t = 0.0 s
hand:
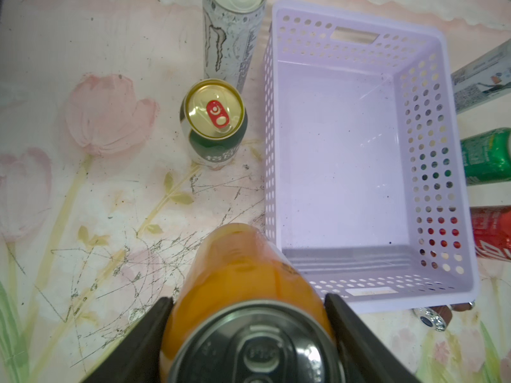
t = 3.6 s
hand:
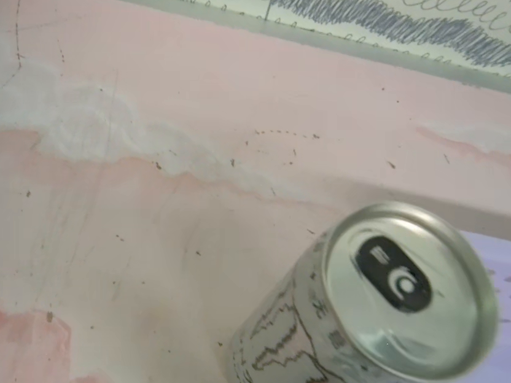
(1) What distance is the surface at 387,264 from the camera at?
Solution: Around 0.139 meters
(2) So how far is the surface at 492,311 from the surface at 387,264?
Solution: Around 0.033 meters
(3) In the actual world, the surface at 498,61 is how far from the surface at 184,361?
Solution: Around 0.400 meters
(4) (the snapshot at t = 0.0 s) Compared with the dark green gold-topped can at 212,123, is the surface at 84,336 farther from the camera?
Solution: Yes
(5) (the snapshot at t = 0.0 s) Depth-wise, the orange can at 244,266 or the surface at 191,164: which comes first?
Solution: The orange can at 244,266
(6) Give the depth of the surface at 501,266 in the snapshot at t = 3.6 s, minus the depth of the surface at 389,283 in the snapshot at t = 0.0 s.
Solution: -0.056 meters
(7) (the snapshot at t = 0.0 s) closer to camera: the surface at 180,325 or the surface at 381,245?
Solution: The surface at 180,325
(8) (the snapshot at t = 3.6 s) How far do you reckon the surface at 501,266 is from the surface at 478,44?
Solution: Around 0.274 meters
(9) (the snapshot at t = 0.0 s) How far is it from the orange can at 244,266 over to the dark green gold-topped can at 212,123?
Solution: Around 0.143 meters
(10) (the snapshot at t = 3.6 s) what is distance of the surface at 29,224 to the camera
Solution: Around 0.258 meters
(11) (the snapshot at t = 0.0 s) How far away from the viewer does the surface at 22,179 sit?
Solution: Around 0.248 meters
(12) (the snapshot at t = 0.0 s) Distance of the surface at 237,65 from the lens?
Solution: Around 0.233 meters
